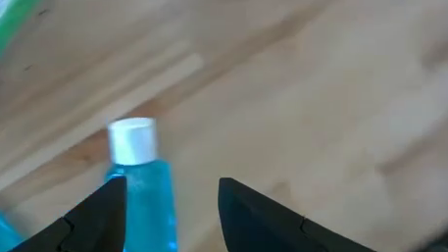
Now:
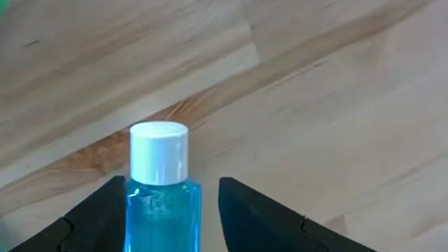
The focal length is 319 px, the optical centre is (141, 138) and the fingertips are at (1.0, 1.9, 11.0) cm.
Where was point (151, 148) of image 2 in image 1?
[128, 136]
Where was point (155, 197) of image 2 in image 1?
[134, 174]
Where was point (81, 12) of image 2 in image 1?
[65, 41]
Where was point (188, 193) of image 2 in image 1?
[160, 169]
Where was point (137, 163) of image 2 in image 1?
[118, 149]
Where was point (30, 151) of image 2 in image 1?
[34, 151]
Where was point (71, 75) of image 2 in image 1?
[60, 88]
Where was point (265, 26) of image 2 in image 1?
[204, 38]
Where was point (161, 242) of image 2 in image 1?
[142, 211]
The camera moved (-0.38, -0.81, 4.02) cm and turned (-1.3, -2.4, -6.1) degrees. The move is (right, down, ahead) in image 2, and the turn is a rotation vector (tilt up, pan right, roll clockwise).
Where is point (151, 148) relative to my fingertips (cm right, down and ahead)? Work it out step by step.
Match in image 1: (128, 136)
Lens distortion: small
With the camera's turn undone = (128, 136) rotated by (1.3, 2.4, 6.1) degrees = (142, 128)
Parallax in y = 128 − 148 = -20 px
Pixels from centre = 128 − 138 = -10 px
Depth = (focal length × move down − pixels from centre × move ahead) / parallax = (319 × (-0.81) − (-10) × 4.02) / (-20) = (-258.39 − (-40.2)) / (-20) = -218.19 / (-20) = 10.9 cm
Right of the camera = (x − centre x) × depth / focal length = (151 − 141) × 10.9 / 319 = 0.3 cm
Down from the camera = (y − centre y) × depth / focal length = (148 − 138) × 10.9 / 319 = 0.3 cm
Offset = (right, down, depth) − fingertips = (0.3, 0.3, 10.9) − (1.0, 1.9, 11.0) = (-0.7, -1.6, -0.1) cm
Between the fingers? maybe
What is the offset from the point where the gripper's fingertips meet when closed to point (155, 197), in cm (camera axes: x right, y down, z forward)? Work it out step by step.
Match in image 1: (134, 174)
Lens distortion: small
With the camera's turn undone = (134, 174) rotated by (1.3, 2.4, 6.1) degrees = (144, 166)
Parallax in y = 166 − 197 = -31 px
Pixels from centre = 166 − 138 = 28 px
Depth = (focal length × move down − pixels from centre × move ahead) / parallax = (319 × (-0.81) − 28 × 4.02) / (-31) = (-258.39 − 112.56) / (-31) = -370.95 / (-31) = 12.0 cm
Right of the camera = (x − centre x) × depth / focal length = (155 − 141) × 12.0 / 319 = 0.5 cm
Down from the camera = (y − centre y) × depth / focal length = (197 − 138) × 12.0 / 319 = 2.2 cm
Offset = (right, down, depth) − fingertips = (0.5, 2.2, 12.0) − (1.0, 1.9, 11.0) = (-0.5, 0.3, 1.0) cm
Between the fingers? maybe
